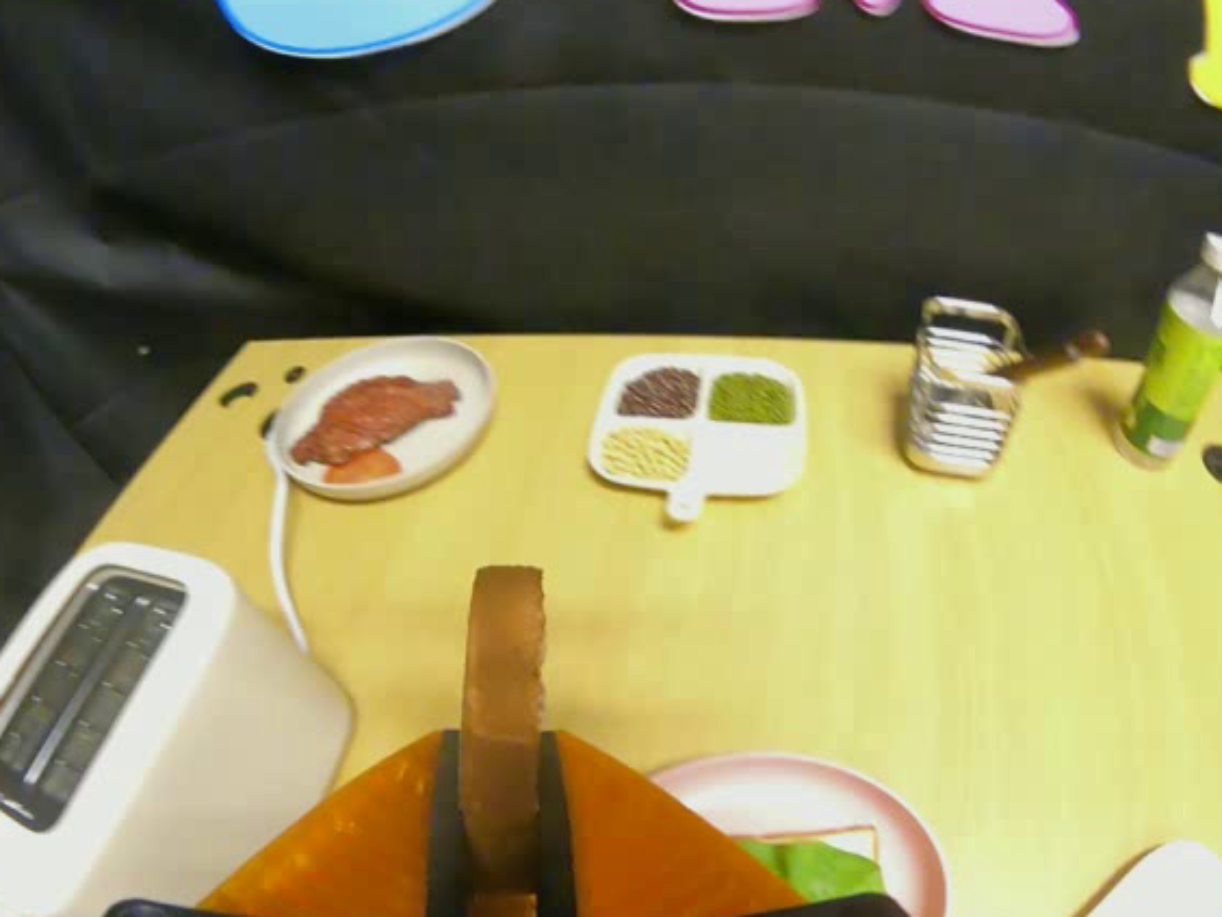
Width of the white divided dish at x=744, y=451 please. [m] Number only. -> 0.161
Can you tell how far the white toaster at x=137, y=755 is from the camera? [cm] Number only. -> 22.4
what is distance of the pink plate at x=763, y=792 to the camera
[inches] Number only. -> 12.0
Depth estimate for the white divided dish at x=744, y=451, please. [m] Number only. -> 0.488
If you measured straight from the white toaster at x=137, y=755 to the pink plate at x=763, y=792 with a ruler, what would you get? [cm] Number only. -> 28.8
